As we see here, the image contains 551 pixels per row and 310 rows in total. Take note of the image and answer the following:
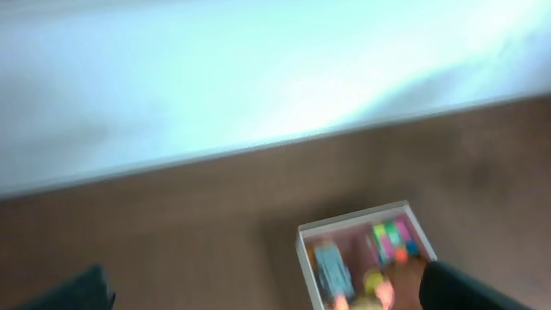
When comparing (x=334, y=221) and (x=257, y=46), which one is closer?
(x=257, y=46)

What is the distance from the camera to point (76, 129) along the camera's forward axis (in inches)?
22.88

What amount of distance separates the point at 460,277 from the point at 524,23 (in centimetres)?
74.6

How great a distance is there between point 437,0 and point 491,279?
48.0 centimetres

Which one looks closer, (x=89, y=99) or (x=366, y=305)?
(x=366, y=305)

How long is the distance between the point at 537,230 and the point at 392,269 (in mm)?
327

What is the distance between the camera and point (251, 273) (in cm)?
57.6

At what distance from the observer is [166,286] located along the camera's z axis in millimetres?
564

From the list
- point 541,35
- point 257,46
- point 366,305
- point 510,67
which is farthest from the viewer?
point 510,67

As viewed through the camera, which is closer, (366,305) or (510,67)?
(366,305)

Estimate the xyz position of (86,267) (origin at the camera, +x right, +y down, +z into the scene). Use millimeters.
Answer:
(-347, 205, 584)

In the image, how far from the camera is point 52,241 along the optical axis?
0.612 metres

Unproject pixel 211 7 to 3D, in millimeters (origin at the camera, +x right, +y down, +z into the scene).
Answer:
(-91, -207, 463)

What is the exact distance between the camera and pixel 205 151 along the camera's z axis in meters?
0.713

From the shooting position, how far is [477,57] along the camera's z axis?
0.670 m

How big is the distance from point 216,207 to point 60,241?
0.303 metres

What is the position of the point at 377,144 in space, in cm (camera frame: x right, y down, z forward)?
(22.7, -2.2, 73.7)

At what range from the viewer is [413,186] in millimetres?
675

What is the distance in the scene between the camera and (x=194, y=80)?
1.819 feet

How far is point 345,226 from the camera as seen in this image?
0.531 meters

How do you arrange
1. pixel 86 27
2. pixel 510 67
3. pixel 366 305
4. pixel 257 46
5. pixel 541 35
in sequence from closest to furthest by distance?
1. pixel 86 27
2. pixel 366 305
3. pixel 257 46
4. pixel 541 35
5. pixel 510 67

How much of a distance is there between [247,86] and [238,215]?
0.814 feet

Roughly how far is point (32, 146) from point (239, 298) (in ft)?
1.527
